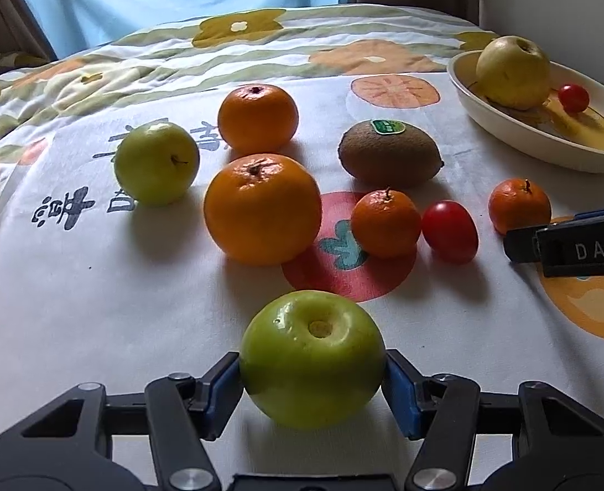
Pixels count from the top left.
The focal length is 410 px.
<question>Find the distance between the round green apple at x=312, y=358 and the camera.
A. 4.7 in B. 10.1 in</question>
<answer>A.</answer>
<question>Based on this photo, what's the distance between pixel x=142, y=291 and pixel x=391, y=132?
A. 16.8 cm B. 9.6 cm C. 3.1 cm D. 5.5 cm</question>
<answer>A.</answer>
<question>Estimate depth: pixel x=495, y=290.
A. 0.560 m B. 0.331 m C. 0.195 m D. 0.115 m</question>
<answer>C.</answer>
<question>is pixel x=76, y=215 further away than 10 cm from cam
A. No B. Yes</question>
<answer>B.</answer>
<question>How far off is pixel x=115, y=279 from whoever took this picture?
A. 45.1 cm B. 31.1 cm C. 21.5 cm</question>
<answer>C.</answer>
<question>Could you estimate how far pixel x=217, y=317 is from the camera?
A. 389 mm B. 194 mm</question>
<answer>B.</answer>
